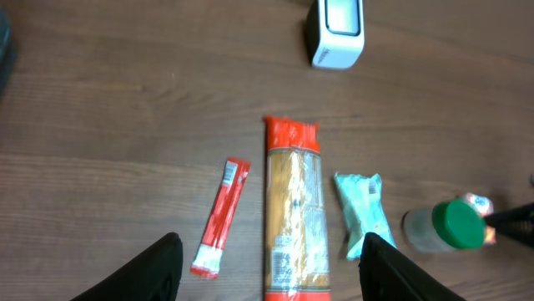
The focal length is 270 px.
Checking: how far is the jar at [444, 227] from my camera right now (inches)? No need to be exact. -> It's about 14 in away.
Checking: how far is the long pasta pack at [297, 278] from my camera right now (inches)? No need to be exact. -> It's about 13 in away.
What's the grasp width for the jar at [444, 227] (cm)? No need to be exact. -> It measures about 7 cm.
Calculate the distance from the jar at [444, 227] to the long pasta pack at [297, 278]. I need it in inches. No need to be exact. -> Looks like 8 in.
